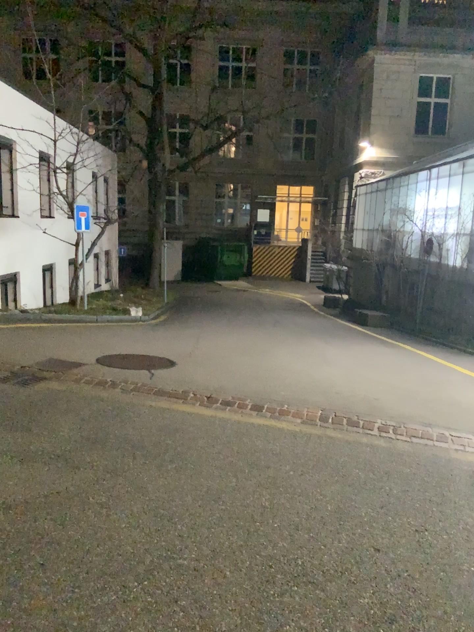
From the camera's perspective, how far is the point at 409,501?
3.42 metres

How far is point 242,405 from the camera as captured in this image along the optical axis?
16.4 ft

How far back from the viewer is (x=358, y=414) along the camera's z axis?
4.89 metres

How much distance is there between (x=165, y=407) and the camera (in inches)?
192

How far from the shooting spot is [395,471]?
12.6 ft

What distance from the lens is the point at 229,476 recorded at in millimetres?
3605

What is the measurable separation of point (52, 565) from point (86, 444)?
4.65 ft

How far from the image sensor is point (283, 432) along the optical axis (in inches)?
177

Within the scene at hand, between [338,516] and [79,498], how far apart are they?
156cm

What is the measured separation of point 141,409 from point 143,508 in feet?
5.60

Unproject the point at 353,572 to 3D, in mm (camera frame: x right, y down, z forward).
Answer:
(591, 1332, 2654)

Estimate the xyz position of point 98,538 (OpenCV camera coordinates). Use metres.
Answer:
(-0.72, 1.21, 2.78)

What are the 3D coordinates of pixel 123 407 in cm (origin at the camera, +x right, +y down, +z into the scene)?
(-102, 89, 477)

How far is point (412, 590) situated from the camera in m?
2.56

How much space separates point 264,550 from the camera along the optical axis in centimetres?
278

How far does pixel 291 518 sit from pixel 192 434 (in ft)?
4.58
